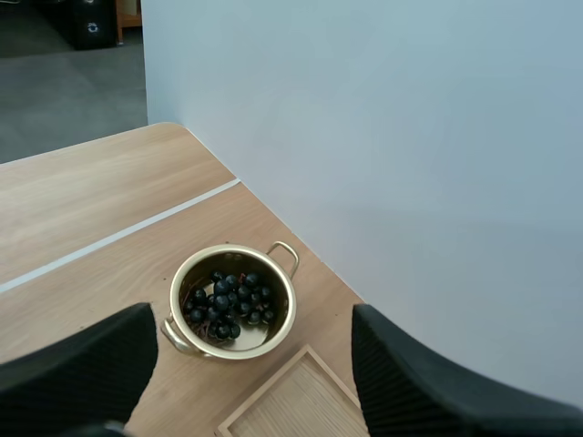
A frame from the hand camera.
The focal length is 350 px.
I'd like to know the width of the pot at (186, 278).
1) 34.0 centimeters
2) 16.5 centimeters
2
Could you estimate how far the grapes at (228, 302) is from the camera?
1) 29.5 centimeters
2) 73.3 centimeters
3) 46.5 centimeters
3
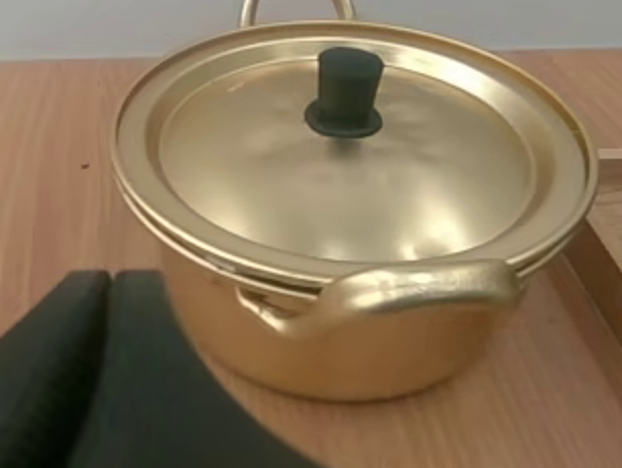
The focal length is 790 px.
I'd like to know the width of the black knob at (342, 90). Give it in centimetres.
2.0 centimeters
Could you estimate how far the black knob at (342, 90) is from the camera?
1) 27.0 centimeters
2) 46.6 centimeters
1
